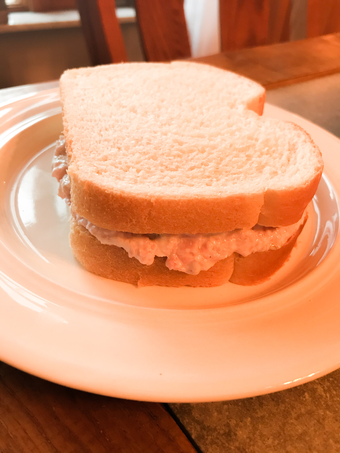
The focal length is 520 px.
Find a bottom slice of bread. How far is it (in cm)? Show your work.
Location: (166, 277)
Endpoints: (75, 257), (276, 269)
Apparent span = sqrt((276 - 75)^2 + (269 - 257)^2) = 201 px
Actual span ≈ 9.4 cm
Distance = focal length * actual span / apparent span = 520 * 9.4 / 201 = 24.3 cm
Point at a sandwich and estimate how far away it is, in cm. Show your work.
Location: (181, 175)
Endpoints: (64, 130), (304, 223)
Apparent span = sqrt((304 - 64)^2 + (223 - 130)^2) = 257 px
Actual span ≈ 12.2 cm
Distance = focal length * actual span / apparent span = 520 * 12.2 / 257 = 24.7 cm
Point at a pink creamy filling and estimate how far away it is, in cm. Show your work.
Location: (177, 244)
Endpoints: (59, 195), (280, 246)
Apparent span = sqrt((280 - 59)^2 + (246 - 195)^2) = 227 px
Actual span ≈ 10.2 cm
Distance = focal length * actual span / apparent span = 520 * 10.2 / 227 = 23.4 cm
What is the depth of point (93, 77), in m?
0.33
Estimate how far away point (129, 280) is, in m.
0.24
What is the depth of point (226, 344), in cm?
19.2
